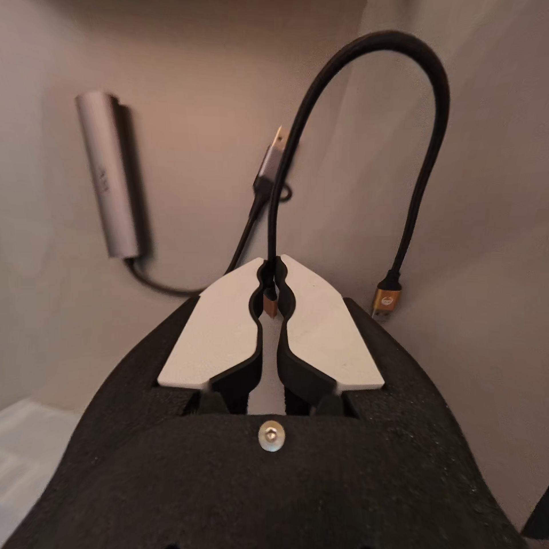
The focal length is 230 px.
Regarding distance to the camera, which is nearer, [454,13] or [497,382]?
[454,13]

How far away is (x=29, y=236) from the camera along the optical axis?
0.201 m

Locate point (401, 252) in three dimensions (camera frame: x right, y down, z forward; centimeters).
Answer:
(8.2, -1.4, 14.8)

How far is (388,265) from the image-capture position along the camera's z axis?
16.2cm

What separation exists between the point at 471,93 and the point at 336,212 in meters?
0.098

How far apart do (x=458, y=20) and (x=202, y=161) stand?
0.169 metres

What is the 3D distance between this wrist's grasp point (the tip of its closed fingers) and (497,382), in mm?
188

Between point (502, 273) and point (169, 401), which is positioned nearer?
point (169, 401)

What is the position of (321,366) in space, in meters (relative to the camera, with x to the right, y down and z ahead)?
(0.014, 0.027, 0.068)

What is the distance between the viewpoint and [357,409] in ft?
0.191

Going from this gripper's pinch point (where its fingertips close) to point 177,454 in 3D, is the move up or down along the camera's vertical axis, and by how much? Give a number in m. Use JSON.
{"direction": "down", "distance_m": 0.045}

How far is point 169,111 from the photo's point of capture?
0.531ft

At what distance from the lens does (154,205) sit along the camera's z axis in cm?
17.8

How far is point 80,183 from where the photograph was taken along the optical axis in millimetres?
183

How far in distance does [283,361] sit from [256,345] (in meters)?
0.010

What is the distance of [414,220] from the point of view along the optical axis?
0.465ft

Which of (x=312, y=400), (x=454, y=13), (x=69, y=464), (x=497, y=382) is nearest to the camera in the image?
(x=69, y=464)

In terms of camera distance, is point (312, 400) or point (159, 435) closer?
point (159, 435)

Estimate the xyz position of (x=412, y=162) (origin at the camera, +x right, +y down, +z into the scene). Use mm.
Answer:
(88, -71, 146)

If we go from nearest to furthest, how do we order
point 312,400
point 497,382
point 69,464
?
point 69,464 → point 312,400 → point 497,382

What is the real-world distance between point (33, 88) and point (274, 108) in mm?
184

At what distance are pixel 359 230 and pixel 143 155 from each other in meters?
0.167

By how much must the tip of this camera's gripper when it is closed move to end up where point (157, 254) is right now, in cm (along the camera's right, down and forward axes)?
(-9.4, -0.8, 4.3)

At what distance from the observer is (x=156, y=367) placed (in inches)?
2.64

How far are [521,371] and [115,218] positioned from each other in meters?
0.313

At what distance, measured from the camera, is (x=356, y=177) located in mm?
153

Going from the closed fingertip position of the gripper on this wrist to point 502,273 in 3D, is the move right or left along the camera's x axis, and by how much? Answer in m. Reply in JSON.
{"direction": "right", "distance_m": 0.152}
